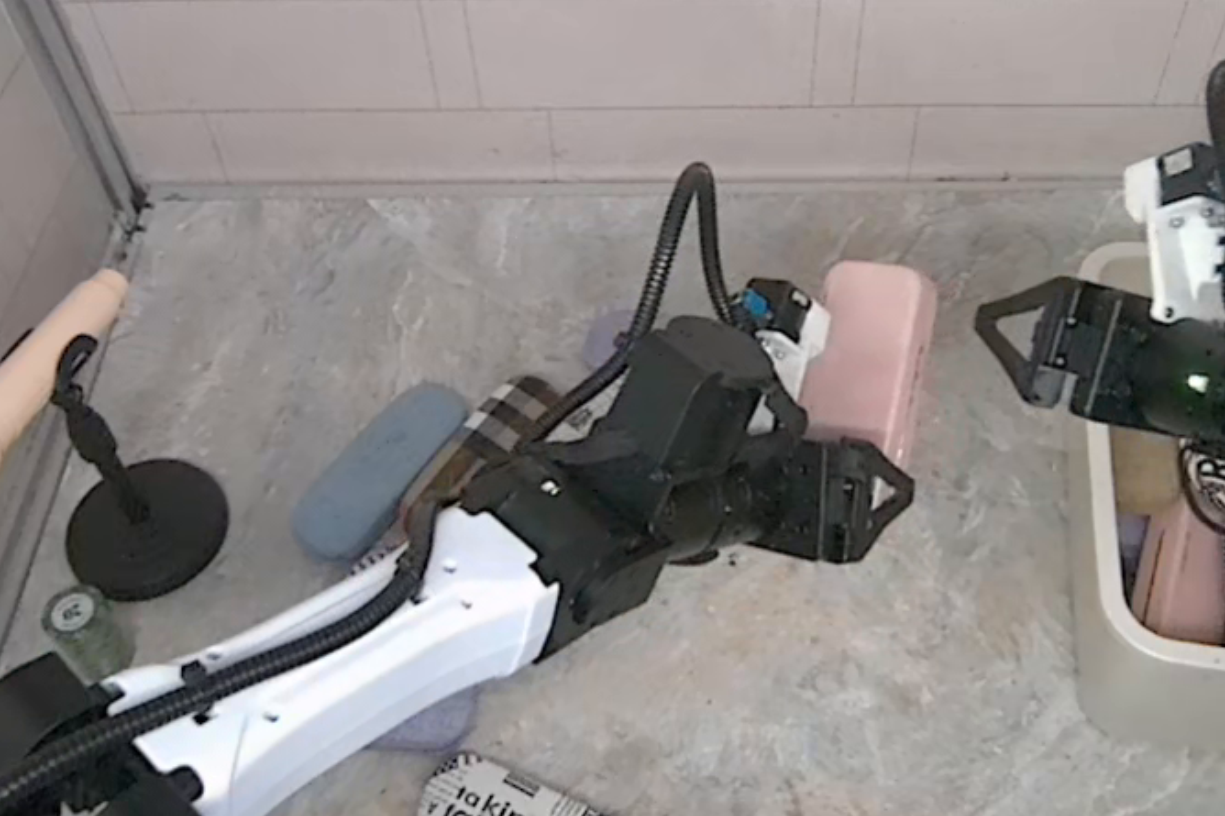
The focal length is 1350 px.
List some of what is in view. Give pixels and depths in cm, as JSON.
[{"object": "black microphone stand", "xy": [142, 532], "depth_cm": 96.9}, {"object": "green small object", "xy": [77, 618], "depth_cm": 87.5}]
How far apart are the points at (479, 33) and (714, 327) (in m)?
0.569
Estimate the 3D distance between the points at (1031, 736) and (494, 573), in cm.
48.9
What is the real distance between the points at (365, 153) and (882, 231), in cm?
48.0
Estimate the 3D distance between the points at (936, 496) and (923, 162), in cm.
36.3
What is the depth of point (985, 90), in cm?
119.4
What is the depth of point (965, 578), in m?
0.976
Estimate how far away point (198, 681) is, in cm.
46.0
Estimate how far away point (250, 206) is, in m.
1.215
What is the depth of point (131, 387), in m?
1.078
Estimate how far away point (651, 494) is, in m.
0.624
